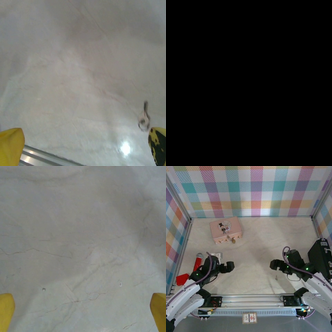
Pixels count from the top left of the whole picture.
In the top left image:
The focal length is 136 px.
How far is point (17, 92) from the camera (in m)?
0.360
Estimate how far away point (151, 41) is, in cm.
18.7
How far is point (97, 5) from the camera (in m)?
0.225
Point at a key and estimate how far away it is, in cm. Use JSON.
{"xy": [144, 118], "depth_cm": 20.0}
